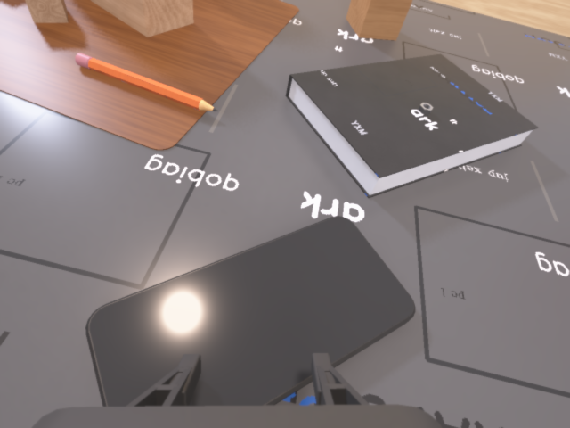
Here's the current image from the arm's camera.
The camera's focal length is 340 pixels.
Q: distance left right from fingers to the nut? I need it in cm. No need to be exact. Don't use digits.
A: Right thirteen centimetres.
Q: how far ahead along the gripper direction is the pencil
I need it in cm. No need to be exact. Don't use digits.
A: Fifteen centimetres.
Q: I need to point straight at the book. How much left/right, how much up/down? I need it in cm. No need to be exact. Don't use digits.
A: Right ten centimetres and up eleven centimetres.
